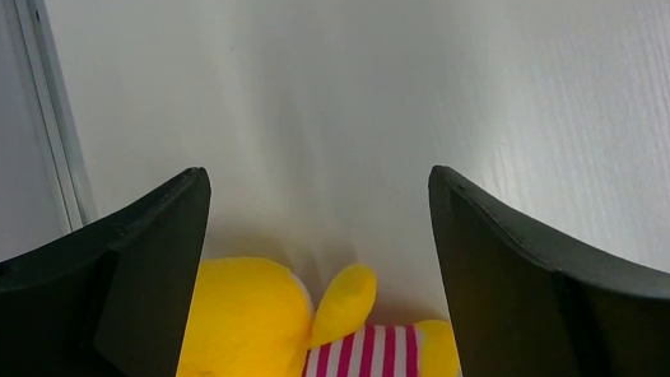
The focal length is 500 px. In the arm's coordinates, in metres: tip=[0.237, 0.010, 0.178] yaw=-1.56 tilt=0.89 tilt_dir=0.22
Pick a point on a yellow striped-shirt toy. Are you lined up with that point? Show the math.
Yellow striped-shirt toy: pixel (269, 345)
Spot straight below the gripper: (386, 146)
Offset right in the picture ≈ -0.052 m
Offset up in the picture ≈ -0.100 m
Picture right, in the arm's axes = (cos(yaw), sin(yaw)) = (cos(-1.56), sin(-1.56)) = (0.011, -1.000)
Picture up, in the arm's axes = (-sin(yaw), cos(yaw)) = (1.000, 0.011)
Move = offset right × picture right + offset up × picture up = -0.052 × (0.011, -1.000) + (-0.100) × (1.000, 0.011) = (-0.101, 0.051) m
New position = tip + move = (0.237, 0.010) + (-0.101, 0.051) = (0.136, 0.061) m
Length of the move = √((-0.101)² + 0.051²) = 0.113 m
Lined up (within 0.02 m)? 0.113 ≥ 0.02, so no
